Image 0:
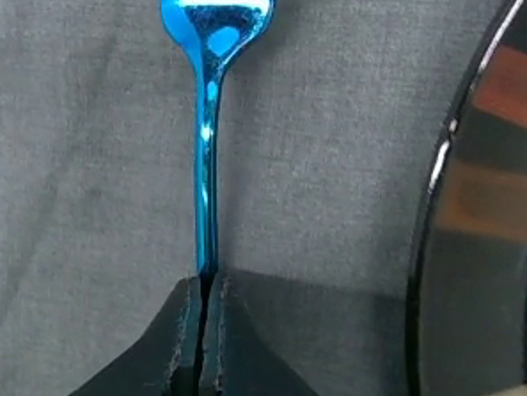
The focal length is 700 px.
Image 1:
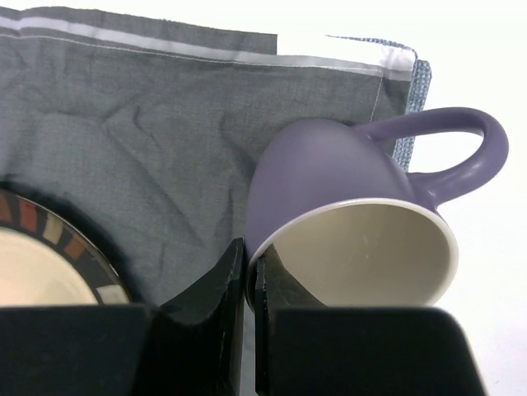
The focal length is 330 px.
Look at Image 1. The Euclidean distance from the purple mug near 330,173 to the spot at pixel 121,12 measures 18cm.
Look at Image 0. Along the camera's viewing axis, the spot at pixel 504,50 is 13cm out.
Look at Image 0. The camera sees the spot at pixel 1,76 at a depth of 17cm.
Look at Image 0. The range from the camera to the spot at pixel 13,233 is 18cm.
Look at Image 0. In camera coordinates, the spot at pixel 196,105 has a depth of 16cm.
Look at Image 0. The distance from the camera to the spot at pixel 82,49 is 17cm.
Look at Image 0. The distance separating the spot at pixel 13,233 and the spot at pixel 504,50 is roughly 12cm.
